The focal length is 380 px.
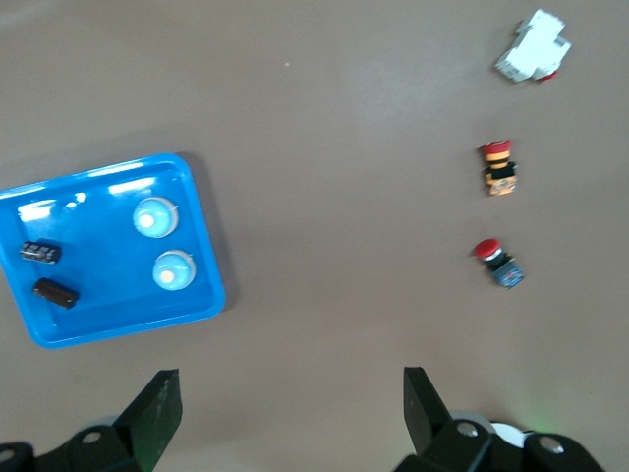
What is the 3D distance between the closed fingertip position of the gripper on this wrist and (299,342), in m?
0.50

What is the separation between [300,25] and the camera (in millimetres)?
542

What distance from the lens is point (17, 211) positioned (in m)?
0.60

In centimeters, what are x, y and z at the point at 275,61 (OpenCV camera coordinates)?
(-6.0, -25.7, 55.3)

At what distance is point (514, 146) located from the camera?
0.57 m

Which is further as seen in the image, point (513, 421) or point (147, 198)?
point (513, 421)

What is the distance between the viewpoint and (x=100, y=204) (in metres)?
0.60

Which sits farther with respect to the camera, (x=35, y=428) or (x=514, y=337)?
(x=35, y=428)

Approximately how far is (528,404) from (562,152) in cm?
43.1

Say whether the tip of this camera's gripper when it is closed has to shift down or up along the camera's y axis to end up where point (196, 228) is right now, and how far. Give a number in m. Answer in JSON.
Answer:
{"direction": "up", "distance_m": 0.073}

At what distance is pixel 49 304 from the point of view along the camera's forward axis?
631 millimetres

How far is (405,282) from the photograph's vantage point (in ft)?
2.03

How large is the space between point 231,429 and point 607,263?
698 mm

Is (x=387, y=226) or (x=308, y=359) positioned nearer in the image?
(x=387, y=226)

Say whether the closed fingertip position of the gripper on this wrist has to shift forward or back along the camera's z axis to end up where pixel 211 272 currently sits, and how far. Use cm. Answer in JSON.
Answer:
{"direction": "forward", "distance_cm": 42.2}

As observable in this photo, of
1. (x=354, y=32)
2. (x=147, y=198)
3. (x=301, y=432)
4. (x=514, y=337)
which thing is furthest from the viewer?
(x=301, y=432)

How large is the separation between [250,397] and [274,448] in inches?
4.48

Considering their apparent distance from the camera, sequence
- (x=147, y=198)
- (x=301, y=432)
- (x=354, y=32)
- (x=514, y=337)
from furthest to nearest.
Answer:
1. (x=301, y=432)
2. (x=514, y=337)
3. (x=147, y=198)
4. (x=354, y=32)

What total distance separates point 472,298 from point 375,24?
44.7 centimetres

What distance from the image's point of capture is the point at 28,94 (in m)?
0.57

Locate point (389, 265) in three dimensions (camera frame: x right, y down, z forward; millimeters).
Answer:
(117, 46, 613)

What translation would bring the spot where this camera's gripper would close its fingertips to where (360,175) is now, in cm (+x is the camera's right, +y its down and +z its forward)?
(7.7, -15.5, 42.0)

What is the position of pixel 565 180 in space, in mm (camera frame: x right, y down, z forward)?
(382, -88, 579)

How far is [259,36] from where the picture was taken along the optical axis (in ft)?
1.79

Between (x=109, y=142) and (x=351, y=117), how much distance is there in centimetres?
37.3

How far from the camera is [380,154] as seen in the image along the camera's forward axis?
57.7cm

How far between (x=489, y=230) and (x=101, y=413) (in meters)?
0.75
